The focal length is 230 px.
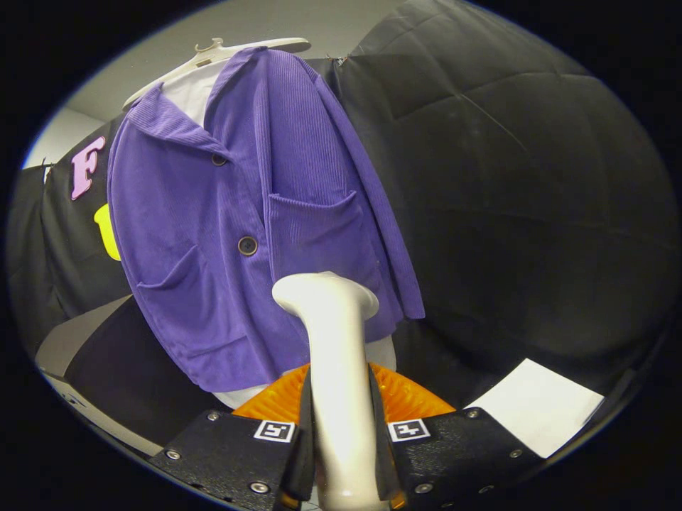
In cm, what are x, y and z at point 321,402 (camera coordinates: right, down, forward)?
(-0.9, 7.9, 8.9)

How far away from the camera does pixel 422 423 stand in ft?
0.19

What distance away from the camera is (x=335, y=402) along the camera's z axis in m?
0.09

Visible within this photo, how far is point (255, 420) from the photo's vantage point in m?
0.06

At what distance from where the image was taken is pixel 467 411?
0.198 ft

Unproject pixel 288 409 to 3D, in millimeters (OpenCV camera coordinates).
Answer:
(-24, 79, 80)

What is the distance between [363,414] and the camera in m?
0.08

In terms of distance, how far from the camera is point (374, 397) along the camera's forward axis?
0.09 meters

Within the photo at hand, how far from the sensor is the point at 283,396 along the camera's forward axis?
0.301ft

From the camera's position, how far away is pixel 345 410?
83 millimetres

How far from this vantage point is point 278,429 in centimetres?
5.8

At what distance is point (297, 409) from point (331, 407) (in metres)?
0.02

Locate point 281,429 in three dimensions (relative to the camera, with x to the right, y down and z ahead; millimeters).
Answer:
(-21, 71, 58)
